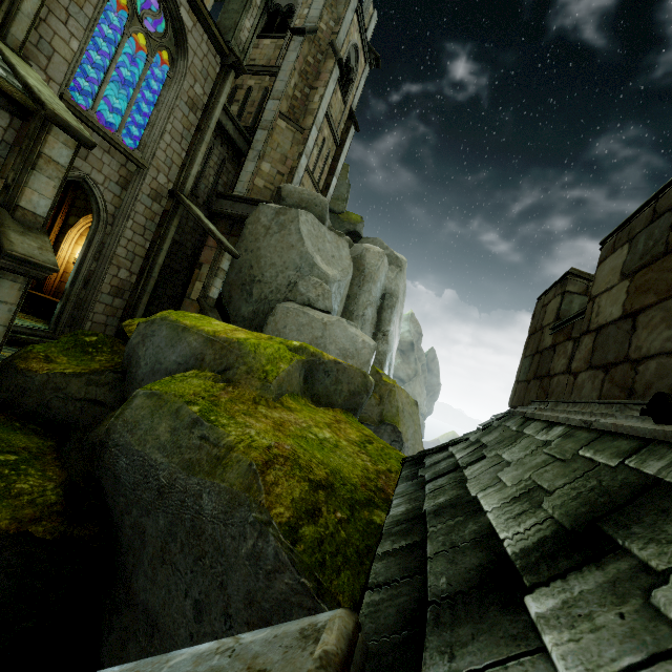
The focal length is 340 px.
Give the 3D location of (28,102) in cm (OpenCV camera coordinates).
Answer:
(-591, -450, 646)

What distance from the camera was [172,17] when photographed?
38.9ft

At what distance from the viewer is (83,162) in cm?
1060

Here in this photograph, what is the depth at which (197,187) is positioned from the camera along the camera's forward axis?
1507cm

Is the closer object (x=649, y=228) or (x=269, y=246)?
(x=649, y=228)

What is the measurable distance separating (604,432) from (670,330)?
0.80 metres

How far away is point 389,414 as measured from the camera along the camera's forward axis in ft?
50.9

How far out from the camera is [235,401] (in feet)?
17.2

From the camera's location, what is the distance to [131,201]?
40.0 ft

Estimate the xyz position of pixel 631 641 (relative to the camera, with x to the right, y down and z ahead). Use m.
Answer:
(0.75, 0.77, 0.85)

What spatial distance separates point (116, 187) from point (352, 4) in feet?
55.2

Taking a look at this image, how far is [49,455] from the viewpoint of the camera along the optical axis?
5918 mm

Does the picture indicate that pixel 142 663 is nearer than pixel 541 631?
No

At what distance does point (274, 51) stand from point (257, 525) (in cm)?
2243

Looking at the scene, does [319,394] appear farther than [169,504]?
Yes

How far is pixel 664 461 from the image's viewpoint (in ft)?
4.62

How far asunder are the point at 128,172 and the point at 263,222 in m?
4.99

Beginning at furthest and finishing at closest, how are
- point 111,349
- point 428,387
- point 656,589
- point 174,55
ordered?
point 428,387
point 174,55
point 111,349
point 656,589

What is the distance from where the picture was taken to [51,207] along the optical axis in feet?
23.3

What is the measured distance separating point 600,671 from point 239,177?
1832 cm

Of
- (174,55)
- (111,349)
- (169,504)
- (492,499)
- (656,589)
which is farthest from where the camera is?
(174,55)

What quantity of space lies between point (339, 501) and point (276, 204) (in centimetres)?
1504

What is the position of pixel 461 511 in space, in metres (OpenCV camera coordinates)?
(0.86, 1.21, 2.30)
